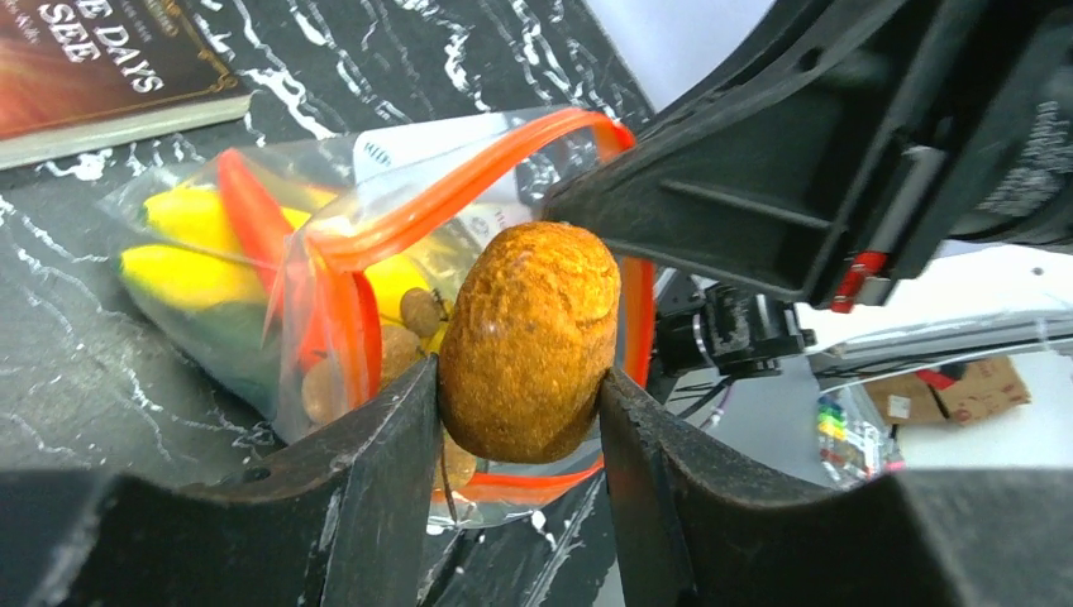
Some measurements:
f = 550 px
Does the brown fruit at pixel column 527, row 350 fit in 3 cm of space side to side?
no
